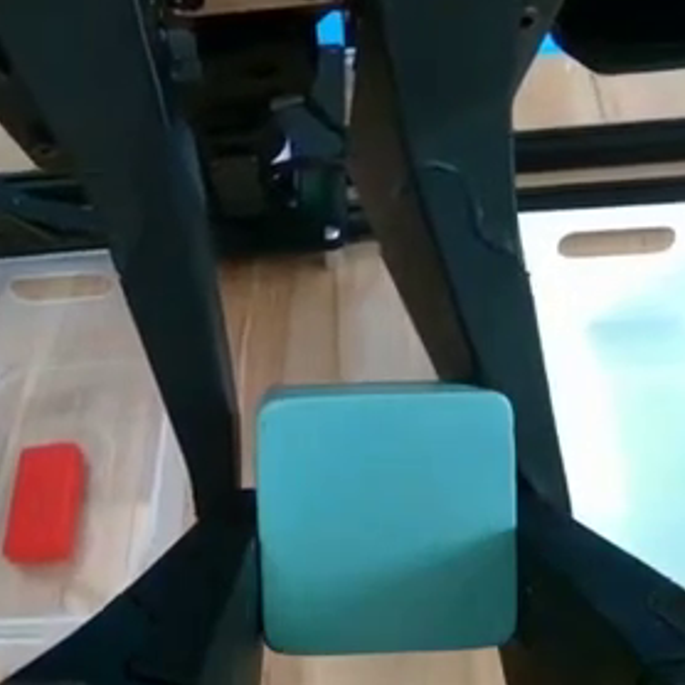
What's the distance between the red block near <48, 486> and the small teal block near <388, 457> in cm? Leave out the unit.
34.9

What is the real-world size of the red block near <48, 486> at its longest in cm? Leave out the unit.
6.3

5.6 cm: is the red block near <48, 486> wider than that?
No

